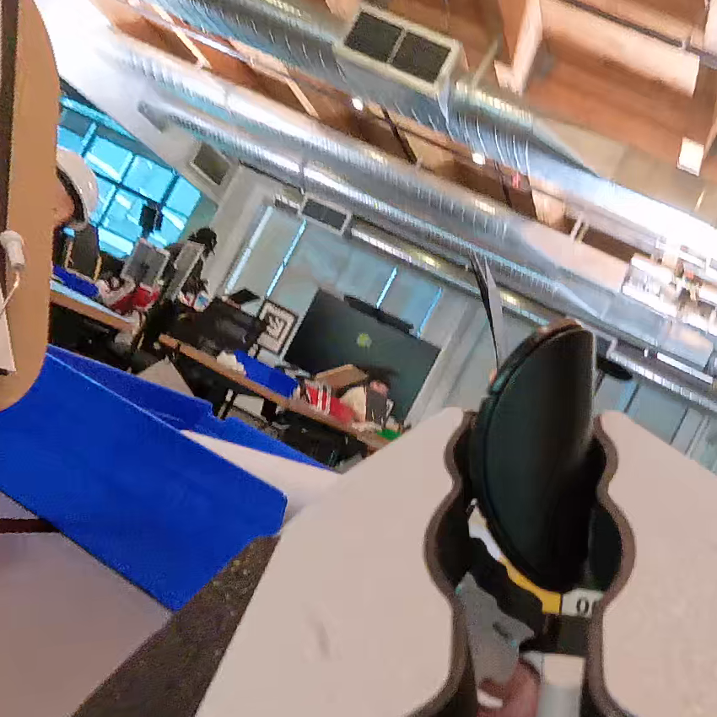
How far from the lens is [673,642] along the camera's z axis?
67mm

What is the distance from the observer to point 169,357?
374.3 cm

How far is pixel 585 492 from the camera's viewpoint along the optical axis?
10.7 centimetres

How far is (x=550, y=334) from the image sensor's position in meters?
0.107

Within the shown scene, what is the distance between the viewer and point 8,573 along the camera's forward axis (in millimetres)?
421

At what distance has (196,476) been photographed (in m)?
0.455
